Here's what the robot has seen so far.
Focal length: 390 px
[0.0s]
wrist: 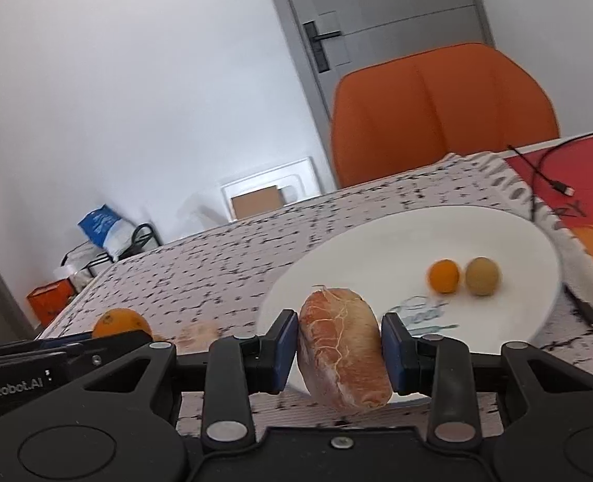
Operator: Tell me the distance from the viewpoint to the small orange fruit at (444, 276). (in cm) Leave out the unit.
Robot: 25.5
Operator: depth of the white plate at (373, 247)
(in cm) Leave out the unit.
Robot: 32.4
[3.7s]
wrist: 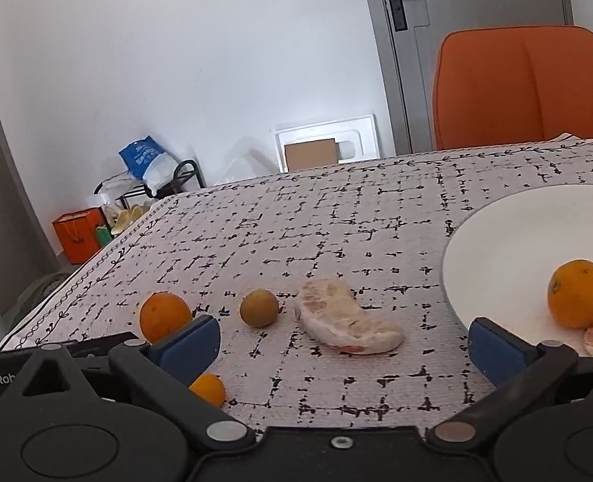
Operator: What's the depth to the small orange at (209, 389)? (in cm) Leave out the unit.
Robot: 20.8
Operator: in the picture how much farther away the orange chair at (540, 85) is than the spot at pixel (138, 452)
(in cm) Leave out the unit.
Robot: 56.6
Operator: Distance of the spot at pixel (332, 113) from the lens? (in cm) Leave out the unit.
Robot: 168.9
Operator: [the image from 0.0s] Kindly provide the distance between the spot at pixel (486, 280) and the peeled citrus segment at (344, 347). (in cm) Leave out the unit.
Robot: 16.0
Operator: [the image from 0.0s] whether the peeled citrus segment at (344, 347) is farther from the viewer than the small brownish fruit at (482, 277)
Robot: No
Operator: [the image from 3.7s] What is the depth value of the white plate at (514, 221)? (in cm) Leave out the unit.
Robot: 24.8
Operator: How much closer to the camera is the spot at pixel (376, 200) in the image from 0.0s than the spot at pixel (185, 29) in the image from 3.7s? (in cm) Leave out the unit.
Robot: 117.1
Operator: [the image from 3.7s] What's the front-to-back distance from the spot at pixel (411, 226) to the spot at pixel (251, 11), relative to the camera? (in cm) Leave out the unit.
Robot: 120.2
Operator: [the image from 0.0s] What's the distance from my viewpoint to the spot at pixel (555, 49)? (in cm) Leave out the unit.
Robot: 91.8
